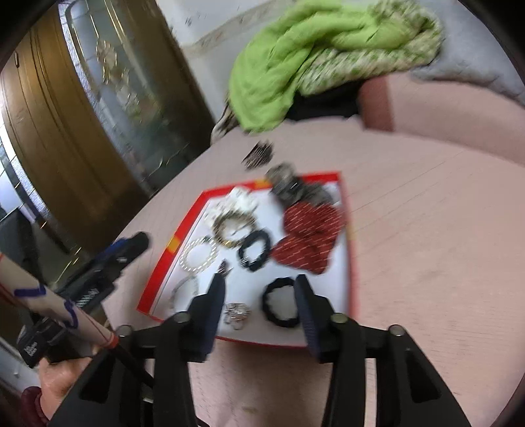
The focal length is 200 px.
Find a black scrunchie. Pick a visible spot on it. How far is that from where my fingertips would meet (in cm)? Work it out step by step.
Where the fingertips would meet: at (260, 282), depth ≈ 12.9 cm
Black scrunchie: at (259, 235), depth ≈ 26.3 cm
Forward = object depth − fingertip depth = 26.3 − 12.9 = 13.4 cm
Right of the fingertips ≈ 0.0 cm
Down from the fingertips ≈ -2.6 cm
Distance = √(forward² + right² + down²) = √(13.4² + 0.0² + (-2.6)²) = 13.6 cm
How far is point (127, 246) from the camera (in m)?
0.14
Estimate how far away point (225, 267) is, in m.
0.26
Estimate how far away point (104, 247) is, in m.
0.73
